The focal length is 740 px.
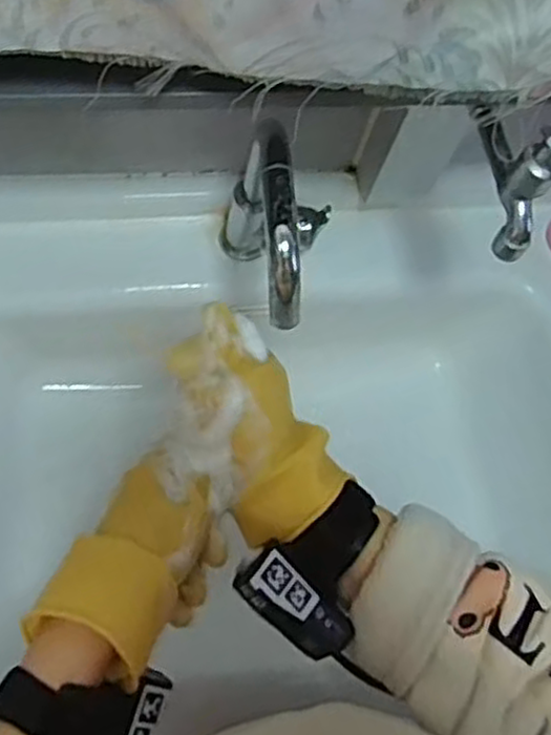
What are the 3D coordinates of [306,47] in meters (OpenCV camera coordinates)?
(0.018, -0.180, 0.392)

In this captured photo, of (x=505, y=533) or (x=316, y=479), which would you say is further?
(x=505, y=533)

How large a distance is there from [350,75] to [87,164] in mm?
379

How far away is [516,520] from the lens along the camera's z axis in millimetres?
840

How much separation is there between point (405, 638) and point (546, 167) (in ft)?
0.96

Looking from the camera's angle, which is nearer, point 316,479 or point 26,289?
point 316,479

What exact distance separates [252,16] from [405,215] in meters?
0.45

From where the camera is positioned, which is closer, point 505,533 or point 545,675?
point 545,675

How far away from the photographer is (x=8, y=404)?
2.563ft

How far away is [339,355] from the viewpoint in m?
0.88

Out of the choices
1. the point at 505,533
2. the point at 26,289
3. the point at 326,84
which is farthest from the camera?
the point at 505,533

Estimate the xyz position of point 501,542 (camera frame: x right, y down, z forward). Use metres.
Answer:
(0.237, 0.176, 0.853)

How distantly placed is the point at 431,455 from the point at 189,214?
1.270ft

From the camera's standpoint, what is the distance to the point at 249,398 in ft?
1.57

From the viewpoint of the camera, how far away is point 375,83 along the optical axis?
16.27 inches

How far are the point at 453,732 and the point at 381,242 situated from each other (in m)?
0.50

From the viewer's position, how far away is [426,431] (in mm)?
877

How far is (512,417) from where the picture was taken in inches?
32.45

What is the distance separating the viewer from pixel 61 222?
0.73m

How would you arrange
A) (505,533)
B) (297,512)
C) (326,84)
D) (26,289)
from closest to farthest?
(326,84), (297,512), (26,289), (505,533)

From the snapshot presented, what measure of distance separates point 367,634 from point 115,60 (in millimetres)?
357

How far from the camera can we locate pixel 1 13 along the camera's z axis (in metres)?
0.36

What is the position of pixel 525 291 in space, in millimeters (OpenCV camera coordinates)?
(254, -83, 773)
